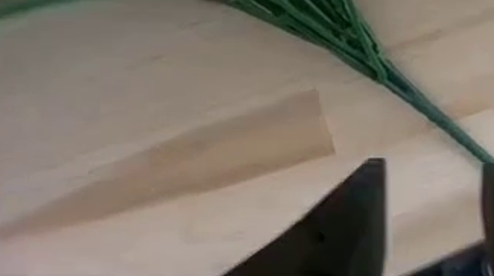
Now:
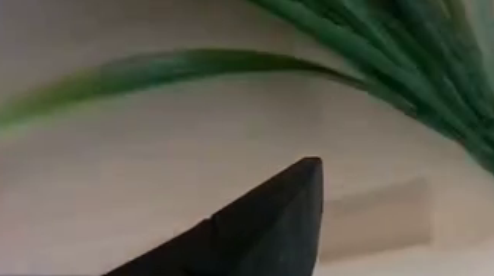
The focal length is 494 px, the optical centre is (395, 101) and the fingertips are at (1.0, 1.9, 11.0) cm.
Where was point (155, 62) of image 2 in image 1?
out of view
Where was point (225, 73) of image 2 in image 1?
out of view
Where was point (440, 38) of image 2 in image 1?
out of view
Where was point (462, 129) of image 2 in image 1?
[323, 33]
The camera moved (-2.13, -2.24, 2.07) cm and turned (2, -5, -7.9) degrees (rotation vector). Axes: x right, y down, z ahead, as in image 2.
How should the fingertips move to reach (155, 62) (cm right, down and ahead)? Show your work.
Same point in image 1: out of view, so can't triangulate
Depth by eye ≈ 9.5 cm
Right of the camera = (x - centre x) · depth / focal length = (155 - 395) · 9.5 / 494 = -4.6 cm
Down from the camera = (y - centre y) · depth / focal length = (62 - 101) · 9.5 / 494 = -0.8 cm
Offset = (right, down, depth) - fingertips = (-4.6, -0.8, 9.5) - (1.0, 1.9, 11.0) = (-5.6, -2.7, -1.5) cm
Between the fingers? no
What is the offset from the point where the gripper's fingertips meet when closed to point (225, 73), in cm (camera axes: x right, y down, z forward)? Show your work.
Same point in image 1: out of view, so can't triangulate
Depth by eye ≈ 10.0 cm
Right of the camera = (x - centre x) · depth / focal length = (225 - 395) · 10.0 / 494 = -3.4 cm
Down from the camera = (y - centre y) · depth / focal length = (73 - 101) · 10.0 / 494 = -0.6 cm
Offset = (right, down, depth) - fingertips = (-3.4, -0.6, 10.0) - (1.0, 1.9, 11.0) = (-4.4, -2.5, -1.0) cm
Between the fingers? no
